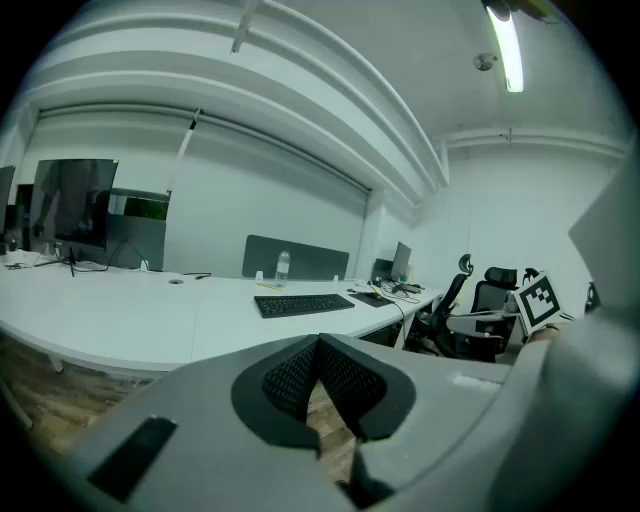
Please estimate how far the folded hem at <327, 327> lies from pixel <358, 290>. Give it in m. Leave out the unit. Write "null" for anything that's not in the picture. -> null
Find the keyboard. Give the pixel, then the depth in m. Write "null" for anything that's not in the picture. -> <303, 304>, 0.58 m
